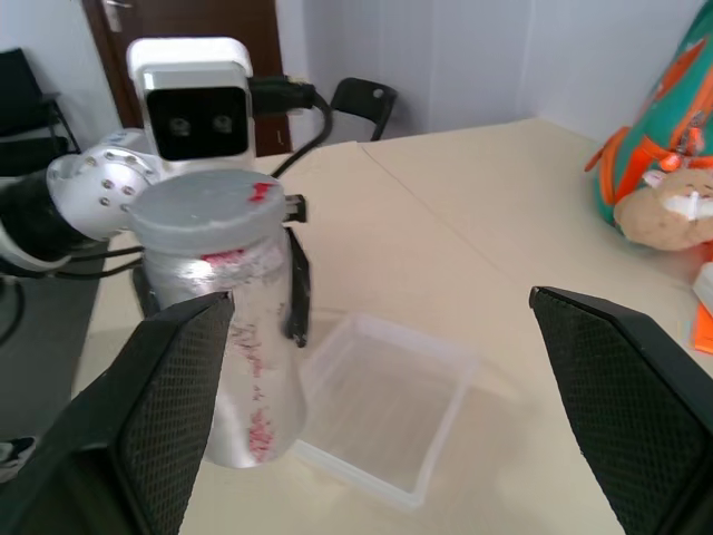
depth reading for the box at (384, 418)	302 mm
point (378, 487) distance from viewpoint	259 mm
depth at point (709, 193)	402 mm
real distance the box at (384, 418) to point (178, 494)	247 mm
point (178, 494) depth (from camera)	71 mm
